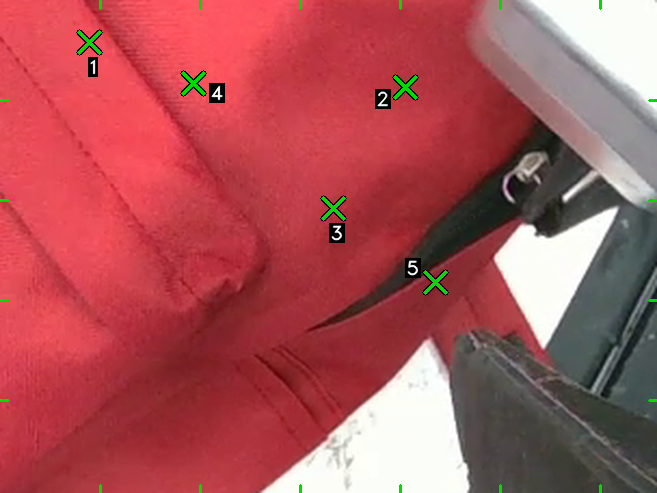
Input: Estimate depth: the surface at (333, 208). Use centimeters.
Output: Approx. 27.3 cm
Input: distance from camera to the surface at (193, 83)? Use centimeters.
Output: Approx. 26.0 cm
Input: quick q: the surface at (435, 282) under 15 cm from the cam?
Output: No
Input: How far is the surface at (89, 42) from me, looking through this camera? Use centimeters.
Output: Approx. 25.0 cm
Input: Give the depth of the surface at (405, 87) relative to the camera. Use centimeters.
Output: Approx. 27.2 cm
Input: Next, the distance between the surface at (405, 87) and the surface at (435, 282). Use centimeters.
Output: Approx. 7.2 cm
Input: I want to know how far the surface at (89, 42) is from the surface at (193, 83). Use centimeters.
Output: Approx. 3.4 cm
